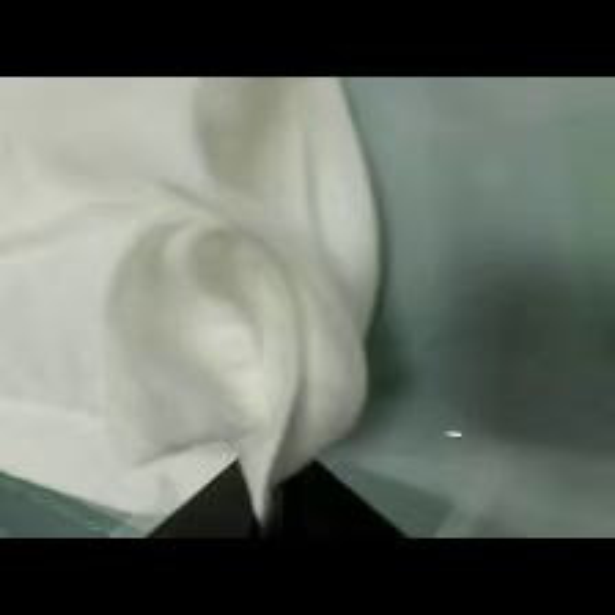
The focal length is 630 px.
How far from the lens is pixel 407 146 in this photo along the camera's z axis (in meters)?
0.136

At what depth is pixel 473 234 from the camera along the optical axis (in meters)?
0.138

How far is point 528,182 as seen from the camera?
0.125m

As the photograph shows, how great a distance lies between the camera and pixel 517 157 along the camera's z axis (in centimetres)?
12.3

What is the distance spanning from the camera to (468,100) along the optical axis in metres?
0.123

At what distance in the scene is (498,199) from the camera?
0.427 feet

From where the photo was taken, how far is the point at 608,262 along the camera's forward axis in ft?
0.404

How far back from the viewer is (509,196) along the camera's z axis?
128 millimetres

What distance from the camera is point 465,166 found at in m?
0.130
